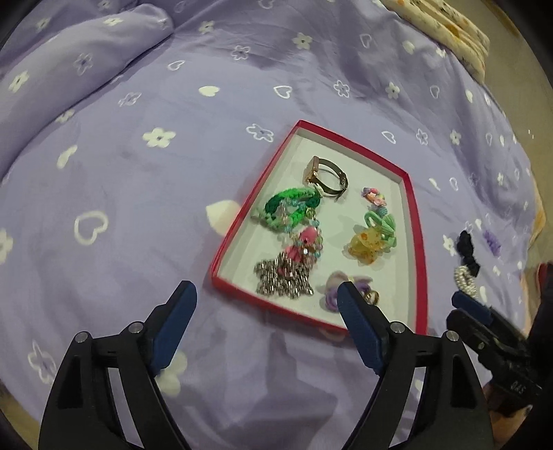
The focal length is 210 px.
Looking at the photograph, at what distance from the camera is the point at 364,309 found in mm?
83

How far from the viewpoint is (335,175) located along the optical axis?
0.292 meters

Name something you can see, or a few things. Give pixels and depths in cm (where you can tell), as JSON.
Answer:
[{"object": "green braided bracelet", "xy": [290, 207]}, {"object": "folded duvet ridge", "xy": [80, 69]}, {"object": "watch", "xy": [327, 176], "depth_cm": 28.4}, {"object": "silver chain", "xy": [283, 277]}, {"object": "small purple clip", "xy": [490, 240]}, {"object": "scrunchie", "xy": [468, 249]}]

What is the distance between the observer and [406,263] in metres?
0.226

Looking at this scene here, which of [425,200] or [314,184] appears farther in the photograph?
[425,200]

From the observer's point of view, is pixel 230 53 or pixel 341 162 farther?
pixel 230 53

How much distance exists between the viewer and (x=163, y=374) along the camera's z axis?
0.104 meters

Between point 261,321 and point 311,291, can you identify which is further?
point 311,291

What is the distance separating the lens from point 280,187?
247 millimetres

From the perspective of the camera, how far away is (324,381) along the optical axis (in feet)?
0.439

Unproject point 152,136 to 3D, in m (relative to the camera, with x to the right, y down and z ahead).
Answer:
(-0.150, -0.120, 0.234)

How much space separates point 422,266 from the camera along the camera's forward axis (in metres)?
0.199

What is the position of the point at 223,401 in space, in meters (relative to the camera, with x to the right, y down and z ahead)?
(-0.029, 0.117, 0.108)

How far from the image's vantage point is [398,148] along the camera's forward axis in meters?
0.364

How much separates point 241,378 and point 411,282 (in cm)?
21.1

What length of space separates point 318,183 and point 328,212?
0.127 ft

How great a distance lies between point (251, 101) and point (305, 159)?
0.152 meters

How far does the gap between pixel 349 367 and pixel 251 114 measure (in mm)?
355
